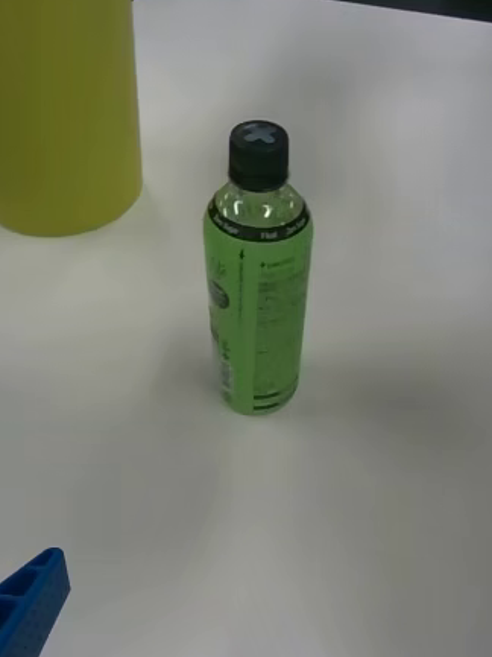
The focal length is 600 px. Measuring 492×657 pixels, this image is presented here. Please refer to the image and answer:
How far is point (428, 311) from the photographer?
1.676 ft

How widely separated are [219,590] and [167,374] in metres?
0.174

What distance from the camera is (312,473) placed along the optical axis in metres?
0.406

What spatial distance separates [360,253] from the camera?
0.562m

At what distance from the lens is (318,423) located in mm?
435

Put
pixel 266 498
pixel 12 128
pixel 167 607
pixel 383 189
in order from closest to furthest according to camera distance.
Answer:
pixel 167 607 → pixel 266 498 → pixel 12 128 → pixel 383 189

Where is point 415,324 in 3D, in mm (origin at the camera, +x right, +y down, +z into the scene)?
(144, -3, 501)

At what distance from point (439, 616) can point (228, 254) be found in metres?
0.248

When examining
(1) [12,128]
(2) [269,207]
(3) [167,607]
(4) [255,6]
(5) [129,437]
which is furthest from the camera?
(4) [255,6]

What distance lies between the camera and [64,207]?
1.825 feet

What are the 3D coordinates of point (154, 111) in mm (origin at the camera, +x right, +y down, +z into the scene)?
(-105, -248, 729)

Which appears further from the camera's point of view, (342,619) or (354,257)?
(354,257)

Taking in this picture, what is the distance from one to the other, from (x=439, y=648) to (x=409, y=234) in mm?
380

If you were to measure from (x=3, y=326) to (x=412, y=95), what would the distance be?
1.838 feet

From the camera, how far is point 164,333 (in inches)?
19.54

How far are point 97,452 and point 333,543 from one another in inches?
6.89

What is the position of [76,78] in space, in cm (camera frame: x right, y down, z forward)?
(-12.6, -18.6, 48.0)

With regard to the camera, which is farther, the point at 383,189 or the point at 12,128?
the point at 383,189

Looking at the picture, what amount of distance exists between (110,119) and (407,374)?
0.325 meters

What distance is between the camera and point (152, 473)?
0.408 meters

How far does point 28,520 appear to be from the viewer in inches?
15.20

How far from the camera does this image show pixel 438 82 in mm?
784
